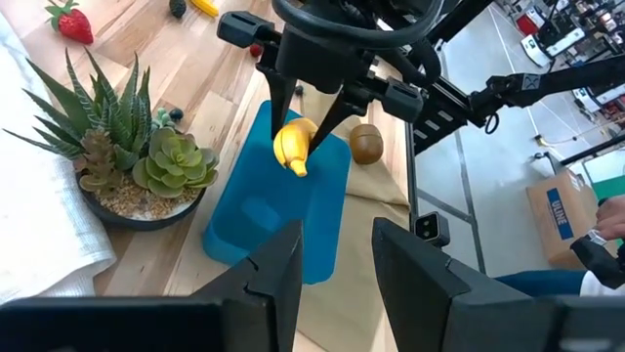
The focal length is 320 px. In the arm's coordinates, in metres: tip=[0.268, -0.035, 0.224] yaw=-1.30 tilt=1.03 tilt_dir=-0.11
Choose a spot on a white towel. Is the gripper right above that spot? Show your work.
White towel: at (55, 244)
Going straight down, the gripper lands at: (184, 326)
Offset right in the picture: about -0.112 m
Offset up in the picture: about 0.042 m
Picture right, in the arm's axes = (cos(yaw), sin(yaw)) = (cos(-1.30), sin(-1.30)) = (0.267, -0.964)
Picture up, in the arm's axes = (-sin(yaw), cos(yaw)) = (0.964, 0.267)
Move = offset right * picture right + offset up * picture up = -0.112 * (0.267, -0.964) + 0.042 * (0.964, 0.267) = (0.011, 0.119) m
Goal = tip + move = (0.268, -0.035) + (0.011, 0.119) = (0.279, 0.084) m
Distance to move = sqrt(0.011^2 + 0.119^2) = 0.120 m
Lined up (within 0.02 m)? 0.120 >= 0.02, so no
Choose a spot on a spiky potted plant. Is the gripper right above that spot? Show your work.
Spiky potted plant: at (144, 190)
Going straight down, the gripper lands at: (184, 326)
Offset right in the picture: about -0.066 m
Offset up in the picture: about 0.091 m
Picture right, in the arm's axes = (cos(yaw), sin(yaw)) = (cos(-1.30), sin(-1.30)) = (0.267, -0.964)
Picture up, in the arm's axes = (-sin(yaw), cos(yaw)) = (0.964, 0.267)
Move = offset right * picture right + offset up * picture up = -0.066 * (0.267, -0.964) + 0.091 * (0.964, 0.267) = (0.070, 0.088) m
Goal = tip + move = (0.268, -0.035) + (0.070, 0.088) = (0.338, 0.053) m
Distance to move = sqrt(0.070^2 + 0.088^2) = 0.112 m
Lined up (within 0.02 m)? 0.112 >= 0.02, so no
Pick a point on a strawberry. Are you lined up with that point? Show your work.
Strawberry: at (70, 22)
Going straight down, the gripper lands at: (184, 326)
Offset right in the picture: about -0.185 m
Offset up in the picture: about 0.277 m
Picture right, in the arm's axes = (cos(yaw), sin(yaw)) = (cos(-1.30), sin(-1.30)) = (0.267, -0.964)
Picture up, in the arm's axes = (-sin(yaw), cos(yaw)) = (0.964, 0.267)
Move = offset right * picture right + offset up * picture up = -0.185 * (0.267, -0.964) + 0.277 * (0.964, 0.267) = (0.218, 0.252) m
Goal = tip + move = (0.268, -0.035) + (0.218, 0.252) = (0.486, 0.217) m
Distance to move = sqrt(0.218^2 + 0.252^2) = 0.333 m
Lined up (within 0.02 m)? 0.333 >= 0.02, so no
